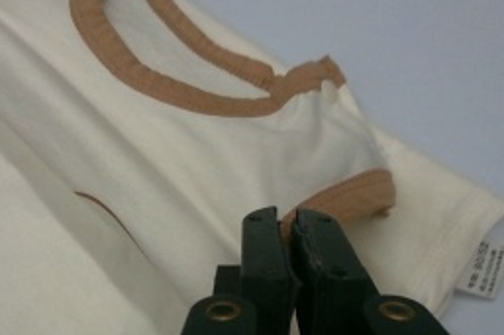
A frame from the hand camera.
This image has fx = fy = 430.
What's the grasp width for the small white care label at [485, 269]?
1.2 centimetres
Tell me the distance from the viewpoint to the small white care label at [485, 269].
Options: 2.2 centimetres | 7.6 centimetres | 14.2 centimetres | 4.1 centimetres
14.2 centimetres
how long is the thing, the small white care label at [485, 269]
2.0 centimetres
